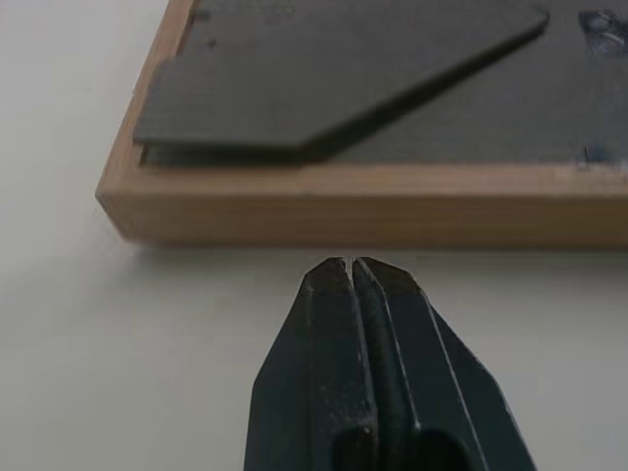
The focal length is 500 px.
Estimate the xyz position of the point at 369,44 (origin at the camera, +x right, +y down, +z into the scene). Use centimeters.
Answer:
(1.6, -5.5, 14.6)

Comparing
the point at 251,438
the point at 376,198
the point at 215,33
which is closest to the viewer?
the point at 251,438

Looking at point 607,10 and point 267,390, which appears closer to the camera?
point 267,390

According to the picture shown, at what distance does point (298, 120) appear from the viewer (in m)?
0.124

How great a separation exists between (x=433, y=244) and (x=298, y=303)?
62 millimetres

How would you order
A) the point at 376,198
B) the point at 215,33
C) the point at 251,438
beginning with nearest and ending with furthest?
the point at 251,438, the point at 376,198, the point at 215,33

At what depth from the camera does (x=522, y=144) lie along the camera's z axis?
12.3 cm

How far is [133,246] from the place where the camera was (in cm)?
13.5

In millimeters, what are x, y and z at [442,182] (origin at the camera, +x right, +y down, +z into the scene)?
(30, -12, 117)

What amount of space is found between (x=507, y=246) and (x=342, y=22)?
8.5cm

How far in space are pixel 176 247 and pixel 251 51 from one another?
0.207 feet

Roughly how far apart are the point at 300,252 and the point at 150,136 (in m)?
0.049

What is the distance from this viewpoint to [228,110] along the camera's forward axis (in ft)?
0.422

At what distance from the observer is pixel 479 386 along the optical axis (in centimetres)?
6.2

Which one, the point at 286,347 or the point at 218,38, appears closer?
the point at 286,347

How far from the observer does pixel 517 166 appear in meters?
0.118

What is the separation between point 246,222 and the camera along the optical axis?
0.126m

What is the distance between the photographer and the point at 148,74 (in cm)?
15.3

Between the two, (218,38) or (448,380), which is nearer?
(448,380)

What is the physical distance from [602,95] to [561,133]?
0.020 meters

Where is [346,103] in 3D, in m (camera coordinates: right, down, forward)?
(0.008, -0.034, 0.128)

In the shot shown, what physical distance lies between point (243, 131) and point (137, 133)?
0.028 metres

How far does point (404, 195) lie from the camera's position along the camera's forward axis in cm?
11.6
